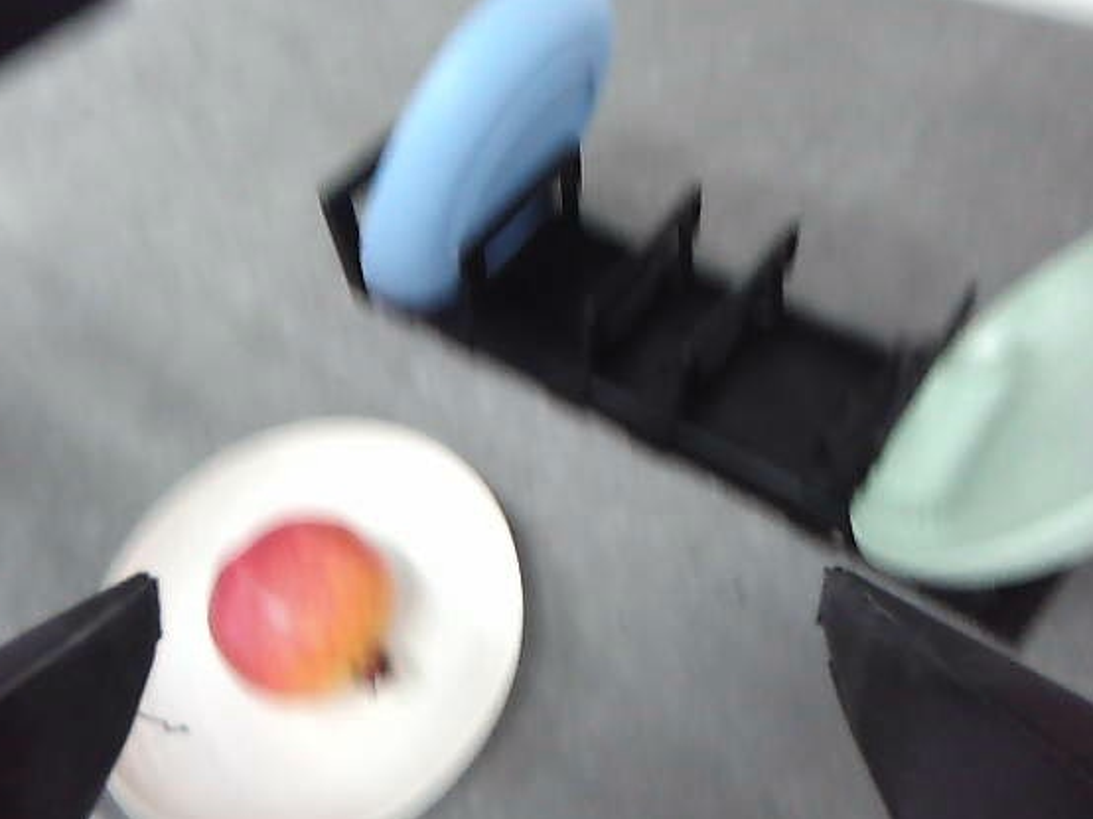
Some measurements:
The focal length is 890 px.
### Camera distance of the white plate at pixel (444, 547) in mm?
442mm

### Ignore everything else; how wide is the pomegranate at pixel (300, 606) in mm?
73mm

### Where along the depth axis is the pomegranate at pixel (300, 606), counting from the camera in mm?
348mm

